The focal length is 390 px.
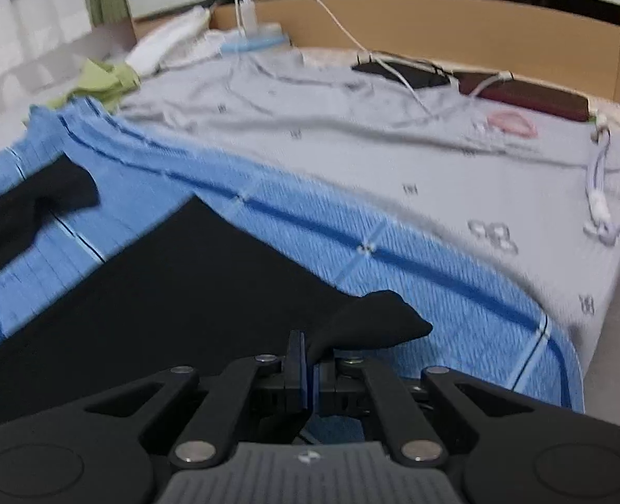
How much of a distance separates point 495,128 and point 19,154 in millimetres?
645

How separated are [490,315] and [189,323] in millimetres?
152

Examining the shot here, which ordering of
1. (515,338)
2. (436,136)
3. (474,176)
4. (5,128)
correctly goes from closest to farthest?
(515,338), (474,176), (436,136), (5,128)

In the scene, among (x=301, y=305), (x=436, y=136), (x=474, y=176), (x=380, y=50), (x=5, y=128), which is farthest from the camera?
(x=5, y=128)

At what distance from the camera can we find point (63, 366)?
0.603ft

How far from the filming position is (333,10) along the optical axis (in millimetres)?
585

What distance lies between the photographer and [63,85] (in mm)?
1067

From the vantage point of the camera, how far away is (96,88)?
60.4 centimetres

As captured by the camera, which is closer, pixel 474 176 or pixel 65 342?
pixel 65 342

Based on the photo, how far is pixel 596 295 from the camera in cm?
17.5

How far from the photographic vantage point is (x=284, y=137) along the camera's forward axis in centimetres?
35.7

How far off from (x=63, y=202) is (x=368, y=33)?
0.523 metres

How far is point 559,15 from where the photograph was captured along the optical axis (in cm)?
35.2

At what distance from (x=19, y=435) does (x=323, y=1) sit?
71.9cm

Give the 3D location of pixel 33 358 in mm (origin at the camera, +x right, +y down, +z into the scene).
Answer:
(-170, 66, 190)

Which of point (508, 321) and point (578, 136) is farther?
point (578, 136)

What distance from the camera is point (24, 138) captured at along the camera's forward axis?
503mm

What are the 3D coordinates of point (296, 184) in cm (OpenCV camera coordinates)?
(-0.9, -4.7, 26.7)

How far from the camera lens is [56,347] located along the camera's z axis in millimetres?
194

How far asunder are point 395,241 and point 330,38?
0.564 m

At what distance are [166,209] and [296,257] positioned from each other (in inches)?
5.02

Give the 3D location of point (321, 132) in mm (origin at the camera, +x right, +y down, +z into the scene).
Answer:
(11, -113, 357)

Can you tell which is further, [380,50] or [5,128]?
[5,128]
